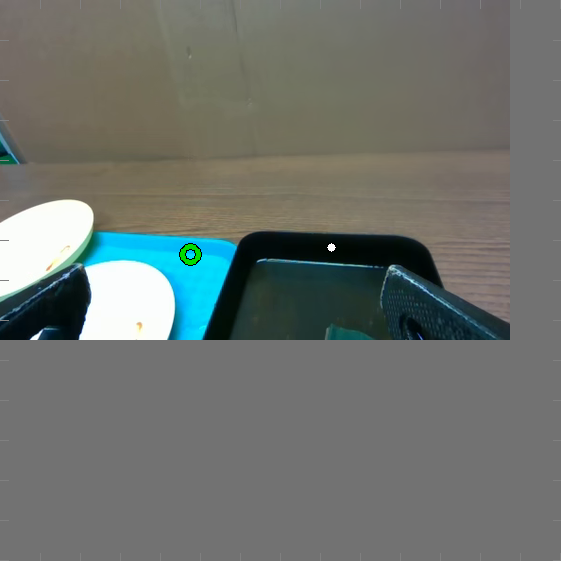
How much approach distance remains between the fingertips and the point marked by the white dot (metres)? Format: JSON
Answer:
{"result_m": 0.195}
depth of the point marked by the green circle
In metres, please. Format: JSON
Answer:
{"result_m": 0.393}
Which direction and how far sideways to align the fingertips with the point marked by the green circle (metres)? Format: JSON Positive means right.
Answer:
{"right_m": -0.058}
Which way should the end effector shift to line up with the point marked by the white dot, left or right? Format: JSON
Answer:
{"result": "right"}
